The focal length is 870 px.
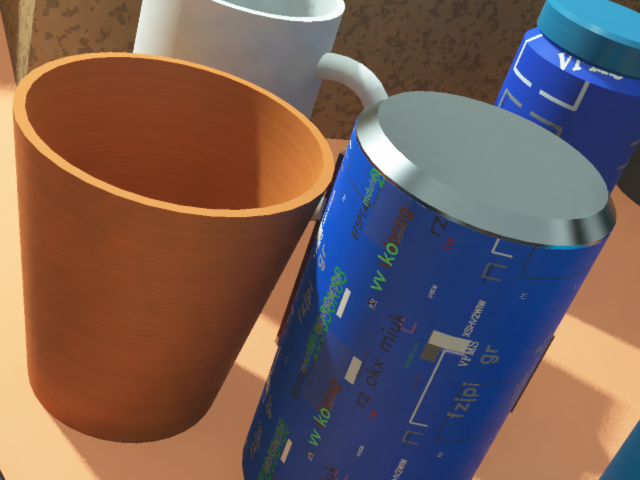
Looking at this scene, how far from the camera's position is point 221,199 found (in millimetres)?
285

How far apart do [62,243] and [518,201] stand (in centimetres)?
11.1

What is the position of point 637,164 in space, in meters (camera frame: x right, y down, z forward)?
(0.189, -0.045, 0.519)

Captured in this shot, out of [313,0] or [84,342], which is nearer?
[84,342]

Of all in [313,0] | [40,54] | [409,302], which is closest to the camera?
[409,302]

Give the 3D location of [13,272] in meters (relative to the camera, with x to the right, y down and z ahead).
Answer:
(-0.109, 0.012, 0.310)

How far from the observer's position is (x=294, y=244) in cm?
23.8

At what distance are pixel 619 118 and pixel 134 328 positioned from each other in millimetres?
227

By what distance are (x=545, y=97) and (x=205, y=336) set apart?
7.70 inches

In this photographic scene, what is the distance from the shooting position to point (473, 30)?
463 mm

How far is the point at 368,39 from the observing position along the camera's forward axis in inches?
17.47

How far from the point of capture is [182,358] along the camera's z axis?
0.240m

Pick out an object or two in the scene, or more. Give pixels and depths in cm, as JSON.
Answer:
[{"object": "can", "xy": [427, 293], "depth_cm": 19.3}]

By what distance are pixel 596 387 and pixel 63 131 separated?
9.08 inches

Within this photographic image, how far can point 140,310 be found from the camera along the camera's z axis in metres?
0.223

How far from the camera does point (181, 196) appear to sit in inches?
11.35

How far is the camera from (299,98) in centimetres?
32.7

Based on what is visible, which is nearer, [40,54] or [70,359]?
[70,359]
